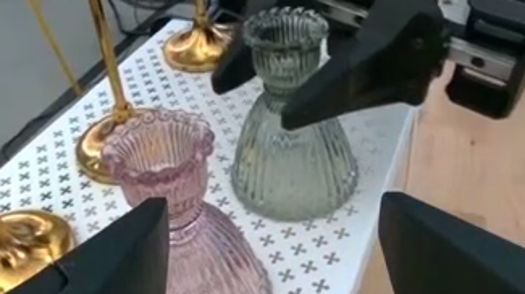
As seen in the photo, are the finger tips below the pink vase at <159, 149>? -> Yes.
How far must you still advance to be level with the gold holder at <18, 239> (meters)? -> About 0.114 metres, forward only.
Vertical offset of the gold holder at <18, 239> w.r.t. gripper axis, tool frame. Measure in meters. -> The gold holder at <18, 239> is 0.080 metres down.
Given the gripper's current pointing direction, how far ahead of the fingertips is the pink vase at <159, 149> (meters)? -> Close to 0.068 metres.
